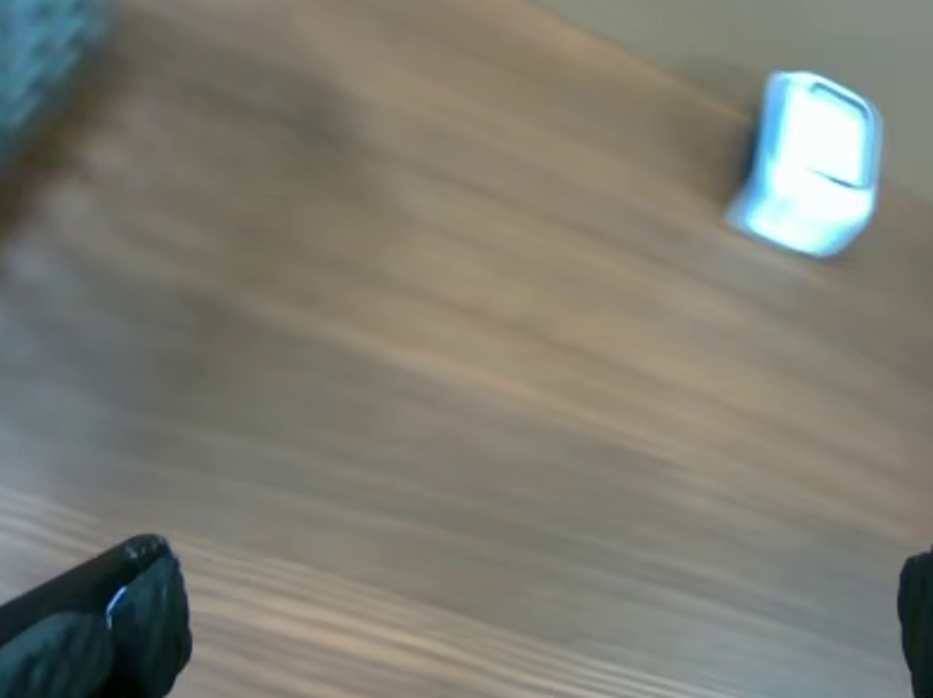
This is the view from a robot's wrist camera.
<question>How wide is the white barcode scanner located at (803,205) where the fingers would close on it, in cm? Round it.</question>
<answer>Approximately 11 cm.</answer>
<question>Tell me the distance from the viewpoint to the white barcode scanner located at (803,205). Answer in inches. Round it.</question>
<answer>Close to 24 in.</answer>
